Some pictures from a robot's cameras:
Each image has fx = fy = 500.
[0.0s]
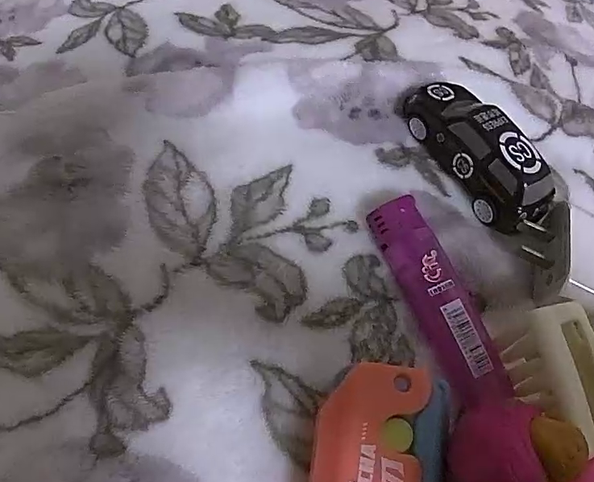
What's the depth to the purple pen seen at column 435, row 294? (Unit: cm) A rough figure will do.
16 centimetres.
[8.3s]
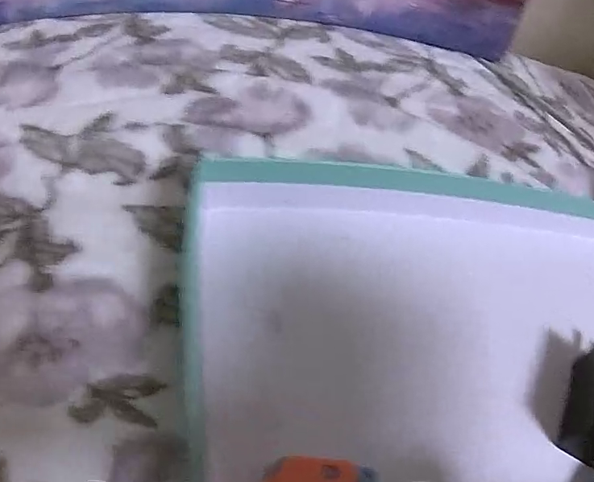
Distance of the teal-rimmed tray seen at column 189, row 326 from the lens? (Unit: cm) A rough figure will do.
17 centimetres.
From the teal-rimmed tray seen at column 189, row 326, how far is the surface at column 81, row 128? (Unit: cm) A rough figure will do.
15 centimetres.
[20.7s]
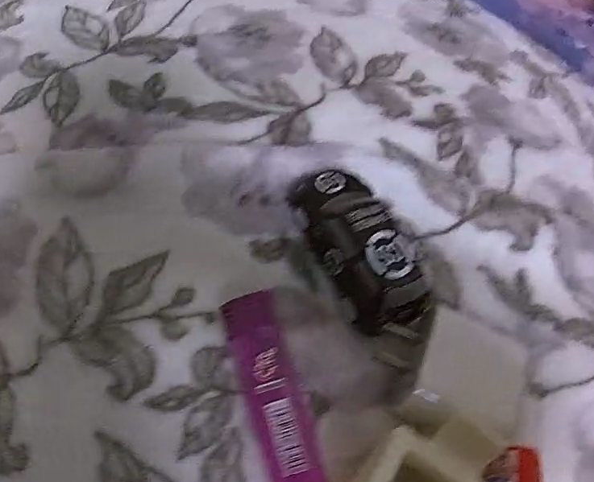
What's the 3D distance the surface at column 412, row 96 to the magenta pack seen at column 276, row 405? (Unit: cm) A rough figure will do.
19 centimetres.
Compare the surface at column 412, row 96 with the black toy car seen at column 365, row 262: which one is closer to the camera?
The black toy car seen at column 365, row 262.
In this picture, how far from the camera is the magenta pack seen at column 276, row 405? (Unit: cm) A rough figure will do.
17 centimetres.
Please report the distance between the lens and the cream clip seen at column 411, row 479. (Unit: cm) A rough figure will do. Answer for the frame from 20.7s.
15 centimetres.
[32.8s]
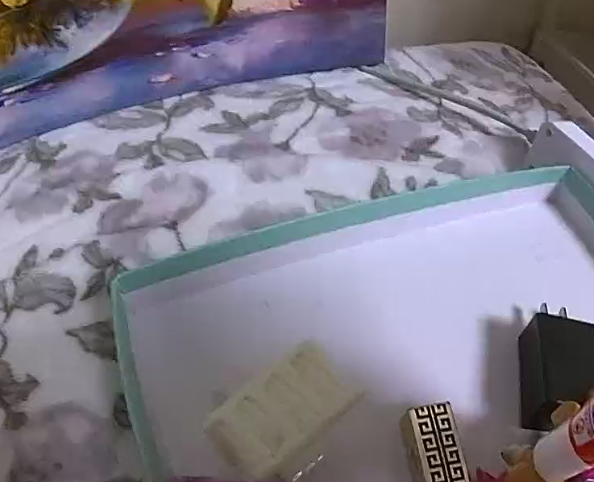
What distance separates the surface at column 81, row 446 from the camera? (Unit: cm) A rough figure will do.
19 centimetres.
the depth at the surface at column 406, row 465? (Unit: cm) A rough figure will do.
19 centimetres.
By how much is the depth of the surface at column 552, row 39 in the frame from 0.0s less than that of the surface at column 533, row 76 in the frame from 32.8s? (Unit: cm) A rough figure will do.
18 centimetres.
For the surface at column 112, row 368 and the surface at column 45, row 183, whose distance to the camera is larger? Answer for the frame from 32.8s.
The surface at column 45, row 183.
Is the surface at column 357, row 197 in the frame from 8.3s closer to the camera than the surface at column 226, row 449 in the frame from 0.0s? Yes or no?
No.
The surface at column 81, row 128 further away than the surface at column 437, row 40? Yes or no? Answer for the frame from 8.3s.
No.
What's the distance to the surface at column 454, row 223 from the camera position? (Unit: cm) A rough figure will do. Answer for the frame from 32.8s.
29 centimetres.
